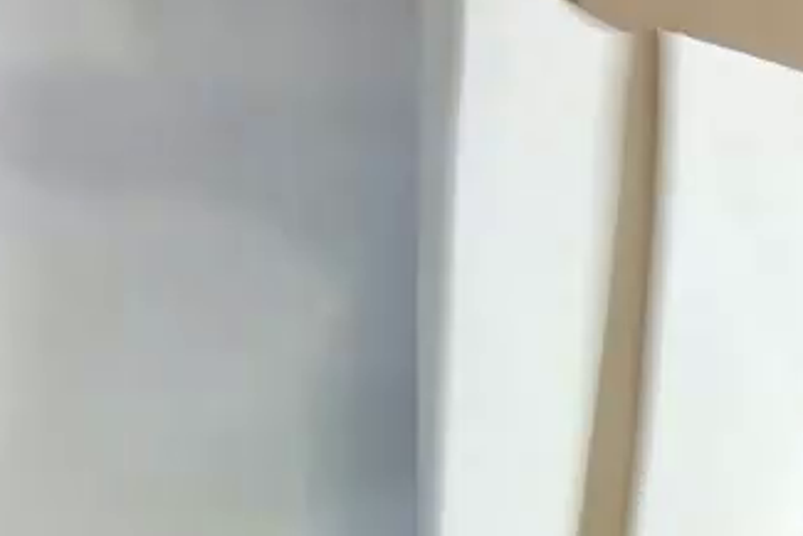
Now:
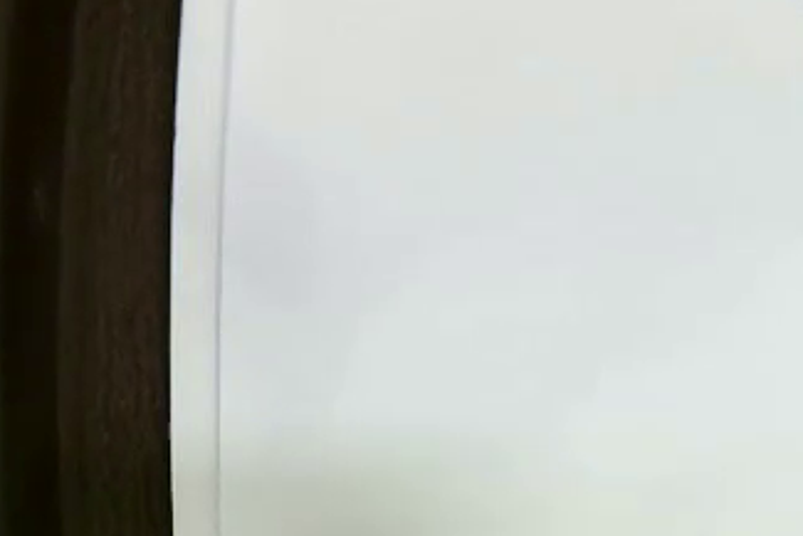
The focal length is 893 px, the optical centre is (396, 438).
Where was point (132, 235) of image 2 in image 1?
out of view
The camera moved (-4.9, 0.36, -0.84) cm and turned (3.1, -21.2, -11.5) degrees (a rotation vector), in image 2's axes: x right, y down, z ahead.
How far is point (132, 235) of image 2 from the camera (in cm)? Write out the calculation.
In image 1: out of view, so can't triangulate
Depth by eye: about 17.3 cm
